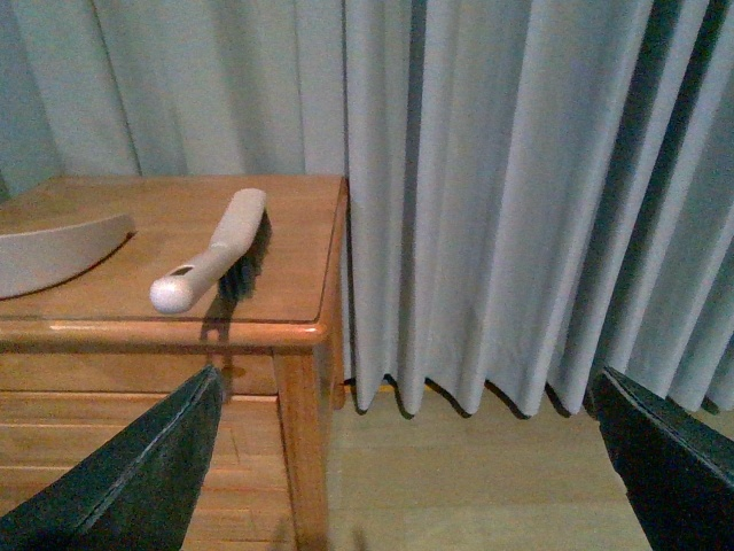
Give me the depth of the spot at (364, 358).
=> Estimated at 91.2 centimeters.
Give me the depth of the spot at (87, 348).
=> Estimated at 40.2 centimeters.
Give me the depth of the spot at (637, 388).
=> Estimated at 9.0 centimeters.
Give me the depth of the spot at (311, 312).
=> Estimated at 40.6 centimeters.
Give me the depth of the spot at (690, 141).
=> Estimated at 65.0 centimeters.
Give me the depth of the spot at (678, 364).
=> Estimated at 97.1 centimeters.
